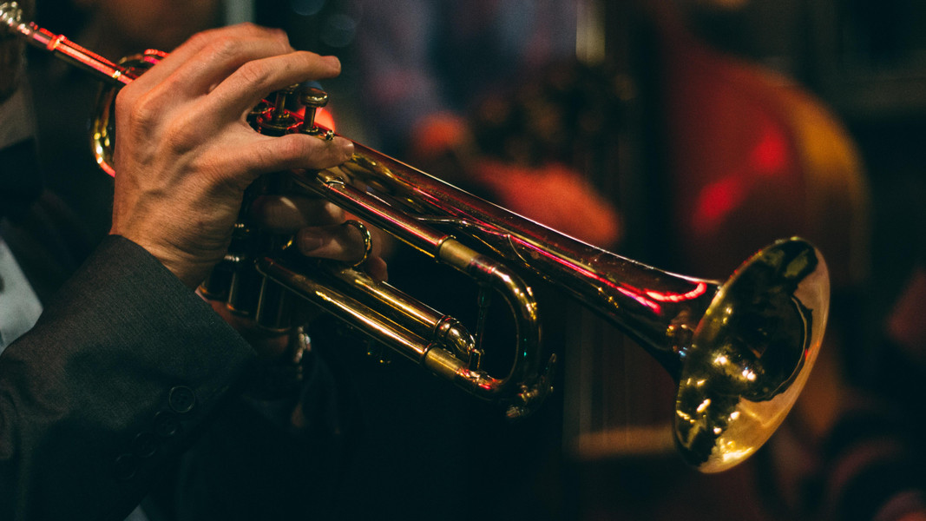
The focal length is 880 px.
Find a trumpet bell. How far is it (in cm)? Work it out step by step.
Position in the image: (751, 356)
Edge pixels: (697, 467), (806, 243)
Size in pixels = √((806 - 697)² + (467 - 243)²) = 249 px
Actual size ≈ 12.2 cm
Depth = focal length · actual size / size in pixels = 880 · 12.2 / 249 = 43.1 cm
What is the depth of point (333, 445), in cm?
52.2
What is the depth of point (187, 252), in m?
0.401
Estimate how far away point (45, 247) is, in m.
0.513
